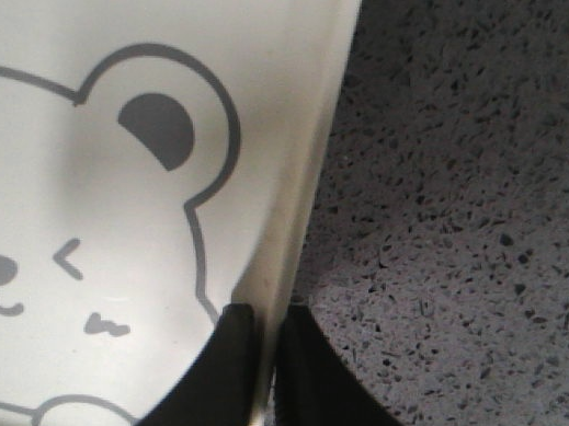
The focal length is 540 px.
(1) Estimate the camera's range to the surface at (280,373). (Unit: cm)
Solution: 10.2
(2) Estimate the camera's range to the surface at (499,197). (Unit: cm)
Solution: 13.7
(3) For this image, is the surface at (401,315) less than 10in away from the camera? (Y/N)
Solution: Y
